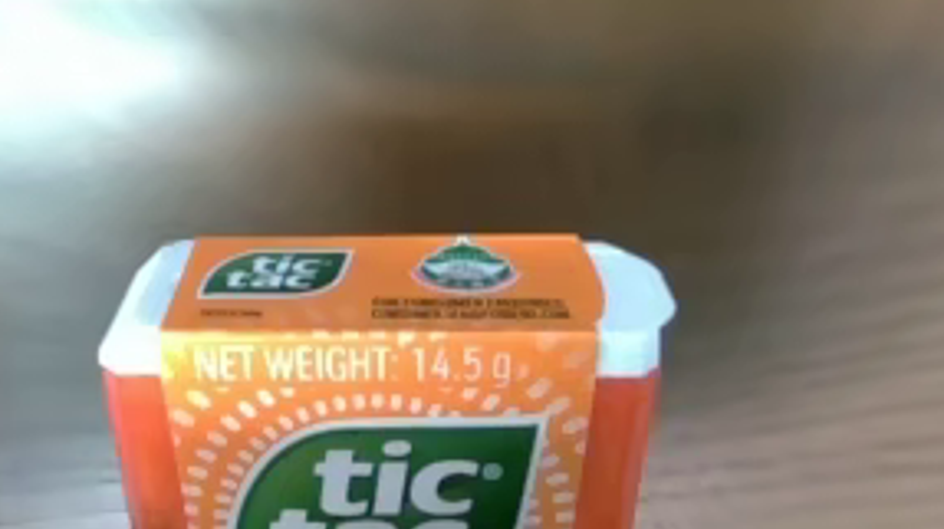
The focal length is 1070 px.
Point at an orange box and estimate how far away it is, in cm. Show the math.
Location: (379, 389)
Edges: (133, 517), (633, 517)
Size in pixels = 633 - 133 = 500 px
Real size ≈ 3.5 cm
Depth = focal length × real size / size in pixels = 1070 × 3.5 / 500 = 7.5 cm
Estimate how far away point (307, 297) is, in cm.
7.5
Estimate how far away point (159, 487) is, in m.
0.074
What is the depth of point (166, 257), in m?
0.082
